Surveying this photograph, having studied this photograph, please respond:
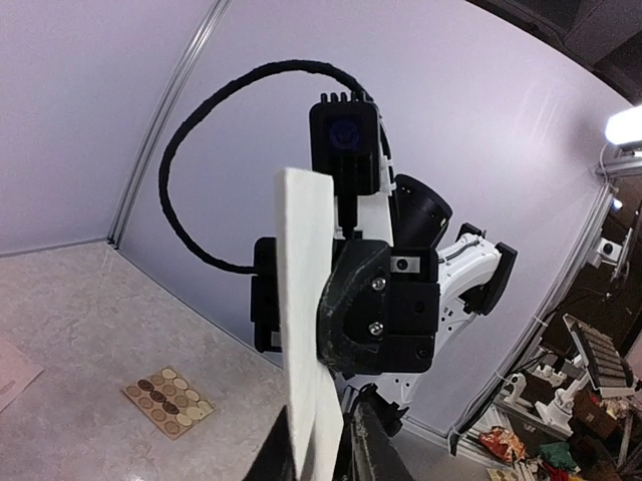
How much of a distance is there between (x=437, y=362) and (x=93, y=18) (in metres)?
1.007

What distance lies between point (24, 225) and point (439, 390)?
988mm

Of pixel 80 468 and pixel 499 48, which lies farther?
pixel 499 48

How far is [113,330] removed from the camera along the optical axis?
553 mm

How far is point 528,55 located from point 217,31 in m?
0.750

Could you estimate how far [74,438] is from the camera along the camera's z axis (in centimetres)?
32.2

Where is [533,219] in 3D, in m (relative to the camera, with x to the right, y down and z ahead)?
(0.445, -0.045, 0.659)

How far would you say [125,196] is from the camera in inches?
33.41

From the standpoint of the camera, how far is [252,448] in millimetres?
480

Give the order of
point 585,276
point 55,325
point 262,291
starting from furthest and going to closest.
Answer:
point 585,276 → point 55,325 → point 262,291

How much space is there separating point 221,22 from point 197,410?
34.41 inches

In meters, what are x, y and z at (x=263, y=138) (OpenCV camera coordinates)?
(-0.133, -0.231, 0.770)

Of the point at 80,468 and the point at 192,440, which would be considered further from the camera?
the point at 192,440

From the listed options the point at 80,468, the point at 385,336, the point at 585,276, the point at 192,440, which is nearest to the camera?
the point at 385,336

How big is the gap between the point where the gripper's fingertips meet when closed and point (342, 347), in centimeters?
2.7

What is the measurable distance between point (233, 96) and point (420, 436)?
90.1 centimetres

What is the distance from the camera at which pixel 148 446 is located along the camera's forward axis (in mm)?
384

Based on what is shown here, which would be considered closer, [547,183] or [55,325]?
[55,325]

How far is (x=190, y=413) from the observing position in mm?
482

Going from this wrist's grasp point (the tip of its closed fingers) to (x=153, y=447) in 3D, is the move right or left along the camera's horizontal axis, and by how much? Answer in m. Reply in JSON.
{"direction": "left", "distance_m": 0.229}

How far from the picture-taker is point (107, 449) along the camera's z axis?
340 mm

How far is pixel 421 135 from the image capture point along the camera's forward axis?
0.695 metres

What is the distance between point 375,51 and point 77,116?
65.0 centimetres

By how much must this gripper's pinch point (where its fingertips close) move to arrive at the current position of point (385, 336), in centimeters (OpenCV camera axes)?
(2.9, -0.5, 7.0)

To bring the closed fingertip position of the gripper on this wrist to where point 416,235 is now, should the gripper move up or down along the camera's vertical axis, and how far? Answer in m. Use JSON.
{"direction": "up", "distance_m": 0.055}

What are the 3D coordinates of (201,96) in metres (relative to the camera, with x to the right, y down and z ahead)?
(-0.300, -0.358, 0.796)

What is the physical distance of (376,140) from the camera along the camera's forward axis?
169 mm
